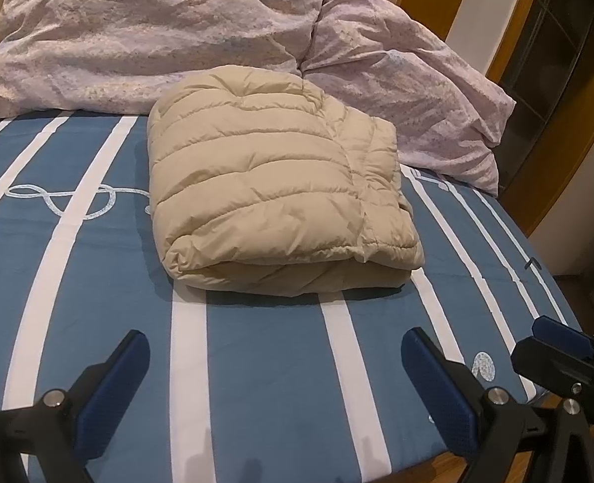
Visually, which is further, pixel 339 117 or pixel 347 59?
pixel 347 59

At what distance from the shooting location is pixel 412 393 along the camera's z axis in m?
0.237

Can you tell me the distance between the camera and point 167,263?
0.719ft

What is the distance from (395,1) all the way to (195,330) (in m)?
0.758

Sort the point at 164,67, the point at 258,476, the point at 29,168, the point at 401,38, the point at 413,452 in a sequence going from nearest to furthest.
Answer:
the point at 258,476
the point at 413,452
the point at 29,168
the point at 164,67
the point at 401,38

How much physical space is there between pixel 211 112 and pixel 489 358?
41.6 cm

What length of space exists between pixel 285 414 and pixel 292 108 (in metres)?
0.317

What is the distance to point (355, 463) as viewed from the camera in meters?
0.180

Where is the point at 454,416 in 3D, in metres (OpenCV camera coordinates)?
(0.046, 0.049, 0.068)

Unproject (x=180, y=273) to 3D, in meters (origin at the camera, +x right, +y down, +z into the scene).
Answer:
(-0.088, 0.024, 0.219)

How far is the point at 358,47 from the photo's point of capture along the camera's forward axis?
47.2 cm

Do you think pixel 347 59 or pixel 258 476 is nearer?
pixel 258 476

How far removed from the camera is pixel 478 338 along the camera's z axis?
0.312m

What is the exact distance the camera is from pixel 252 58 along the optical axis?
18.25 inches

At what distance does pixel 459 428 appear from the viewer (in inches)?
2.56

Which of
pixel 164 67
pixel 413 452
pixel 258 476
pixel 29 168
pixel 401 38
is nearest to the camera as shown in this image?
pixel 258 476

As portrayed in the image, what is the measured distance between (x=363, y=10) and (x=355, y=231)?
47.8cm

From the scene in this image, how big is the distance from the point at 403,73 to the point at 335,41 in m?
0.142

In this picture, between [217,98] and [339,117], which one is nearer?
[217,98]

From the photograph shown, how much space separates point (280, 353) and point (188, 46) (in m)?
0.475

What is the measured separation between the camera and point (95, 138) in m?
0.358

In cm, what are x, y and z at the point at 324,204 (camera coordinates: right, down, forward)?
(2.2, -3.0, 24.4)

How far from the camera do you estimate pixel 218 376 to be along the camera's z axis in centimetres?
20.1
